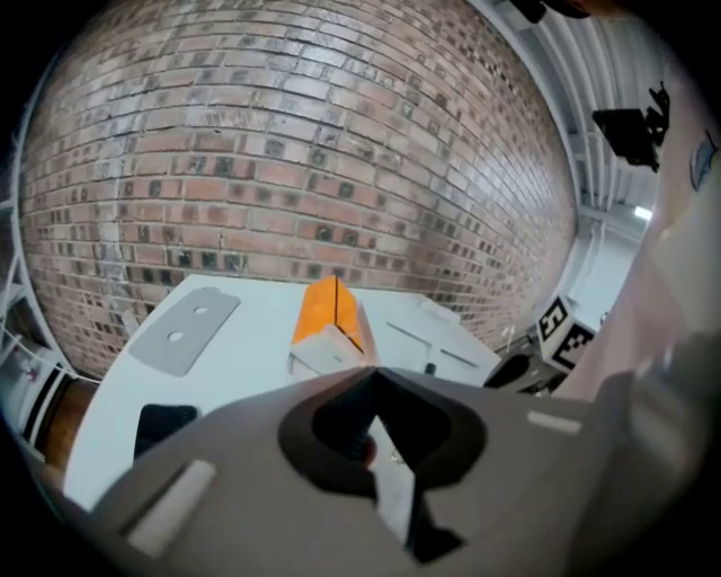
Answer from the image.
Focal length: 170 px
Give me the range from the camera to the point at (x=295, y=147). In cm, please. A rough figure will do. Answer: Depth: 31 centimetres.
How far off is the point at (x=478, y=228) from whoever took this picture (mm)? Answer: Maybe 657 millimetres.
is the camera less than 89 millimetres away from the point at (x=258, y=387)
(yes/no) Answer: No.
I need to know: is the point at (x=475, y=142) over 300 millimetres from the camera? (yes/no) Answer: Yes.
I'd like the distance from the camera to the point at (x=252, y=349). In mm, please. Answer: 225 millimetres, roughly.
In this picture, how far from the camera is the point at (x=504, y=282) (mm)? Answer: Its depth is about 993 millimetres.
